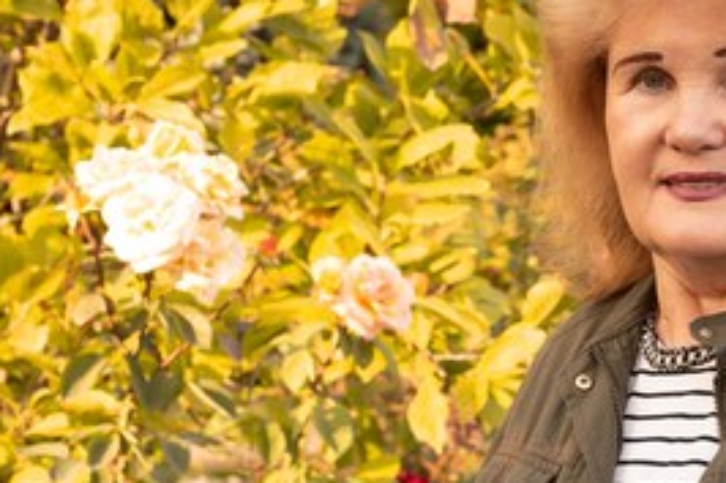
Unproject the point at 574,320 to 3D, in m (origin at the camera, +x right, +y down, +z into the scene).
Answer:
(0.23, 0.09, 2.33)

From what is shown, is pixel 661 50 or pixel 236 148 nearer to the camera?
pixel 661 50

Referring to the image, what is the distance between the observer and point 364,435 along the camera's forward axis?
11.1ft

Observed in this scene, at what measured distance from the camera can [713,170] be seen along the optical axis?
201 centimetres

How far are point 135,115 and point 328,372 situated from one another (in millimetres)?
465

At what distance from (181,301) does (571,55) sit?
826mm

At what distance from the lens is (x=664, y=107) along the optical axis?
2047mm

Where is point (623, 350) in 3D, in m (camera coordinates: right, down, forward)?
(0.26, 0.11, 2.16)

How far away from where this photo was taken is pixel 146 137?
3025 mm

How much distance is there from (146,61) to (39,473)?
619 millimetres

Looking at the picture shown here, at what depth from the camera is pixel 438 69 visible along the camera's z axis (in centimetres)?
327

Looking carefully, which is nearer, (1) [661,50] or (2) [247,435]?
(1) [661,50]

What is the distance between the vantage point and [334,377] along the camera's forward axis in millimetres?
3107

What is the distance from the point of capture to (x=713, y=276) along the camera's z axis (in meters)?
2.05

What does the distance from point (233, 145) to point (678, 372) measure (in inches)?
48.2

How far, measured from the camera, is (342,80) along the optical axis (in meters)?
3.51

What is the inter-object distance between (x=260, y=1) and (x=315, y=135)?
266 millimetres

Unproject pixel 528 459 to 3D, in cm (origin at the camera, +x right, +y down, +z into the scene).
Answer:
(17, 22, 218)

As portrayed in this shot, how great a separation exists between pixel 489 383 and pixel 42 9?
88 centimetres

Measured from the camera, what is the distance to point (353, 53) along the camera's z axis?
8635mm
